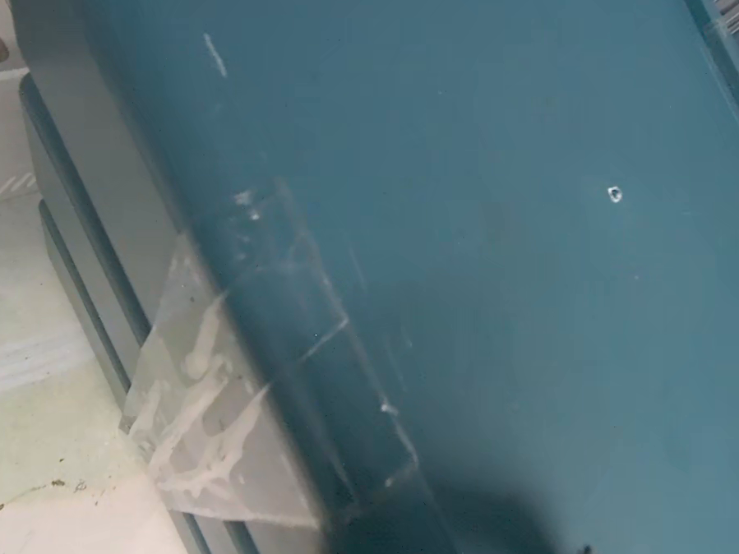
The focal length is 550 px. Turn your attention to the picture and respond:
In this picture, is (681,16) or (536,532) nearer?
(536,532)

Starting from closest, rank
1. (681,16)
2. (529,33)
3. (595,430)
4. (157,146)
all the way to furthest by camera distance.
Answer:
1. (157,146)
2. (595,430)
3. (529,33)
4. (681,16)

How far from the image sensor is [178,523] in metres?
0.255

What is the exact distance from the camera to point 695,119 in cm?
15.7

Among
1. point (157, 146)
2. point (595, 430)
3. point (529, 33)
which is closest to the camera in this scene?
point (157, 146)

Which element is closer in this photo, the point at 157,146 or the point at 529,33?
the point at 157,146

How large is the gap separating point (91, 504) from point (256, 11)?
24.0cm

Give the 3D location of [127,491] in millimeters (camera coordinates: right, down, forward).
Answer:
(-108, 91, 275)

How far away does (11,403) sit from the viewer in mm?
268

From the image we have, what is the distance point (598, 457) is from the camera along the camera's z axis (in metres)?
0.108

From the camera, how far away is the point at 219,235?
0.084 meters

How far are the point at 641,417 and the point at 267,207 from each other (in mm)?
90

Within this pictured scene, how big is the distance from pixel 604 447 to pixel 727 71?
13.6cm

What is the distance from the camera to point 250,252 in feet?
0.273

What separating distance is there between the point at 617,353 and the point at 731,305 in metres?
0.052

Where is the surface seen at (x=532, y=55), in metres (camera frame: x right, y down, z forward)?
(0.041, -0.052, 0.131)

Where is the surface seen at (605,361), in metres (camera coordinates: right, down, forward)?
(0.052, 0.017, 0.116)

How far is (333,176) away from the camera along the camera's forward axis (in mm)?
98

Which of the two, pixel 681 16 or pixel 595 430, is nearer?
pixel 595 430

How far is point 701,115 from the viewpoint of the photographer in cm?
15.9

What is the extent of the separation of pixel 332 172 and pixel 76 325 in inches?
8.97

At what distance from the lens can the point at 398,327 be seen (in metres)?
0.096

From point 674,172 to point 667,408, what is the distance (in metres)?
0.064
